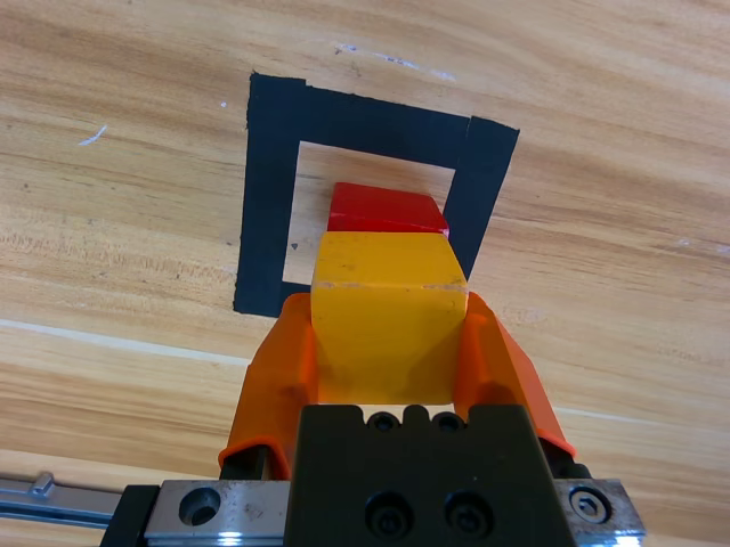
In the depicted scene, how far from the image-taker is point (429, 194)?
182 mm

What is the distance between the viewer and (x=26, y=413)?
0.782 ft

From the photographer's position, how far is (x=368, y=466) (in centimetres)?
7.1

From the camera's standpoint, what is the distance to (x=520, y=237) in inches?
7.52

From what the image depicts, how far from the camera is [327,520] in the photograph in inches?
2.50

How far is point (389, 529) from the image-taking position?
0.218ft

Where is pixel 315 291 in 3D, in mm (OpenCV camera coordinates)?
(-13, 2, 119)

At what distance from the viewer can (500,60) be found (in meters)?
0.159

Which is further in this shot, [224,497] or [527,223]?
[527,223]

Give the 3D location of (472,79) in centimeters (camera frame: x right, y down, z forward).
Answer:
(3.9, -7.4, 16.2)

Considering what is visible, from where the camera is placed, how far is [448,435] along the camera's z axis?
0.077 metres

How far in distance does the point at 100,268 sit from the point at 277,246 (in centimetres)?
8.1

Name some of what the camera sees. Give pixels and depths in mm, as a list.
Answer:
- yellow cube (388, 315): 122 mm
- tape square (266, 206): 185 mm
- red cube (386, 211): 154 mm

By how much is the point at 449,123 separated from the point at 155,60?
110 millimetres

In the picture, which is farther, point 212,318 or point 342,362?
point 212,318

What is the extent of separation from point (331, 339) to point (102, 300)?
139 mm

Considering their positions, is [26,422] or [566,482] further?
[26,422]

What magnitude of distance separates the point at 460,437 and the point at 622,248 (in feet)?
0.514
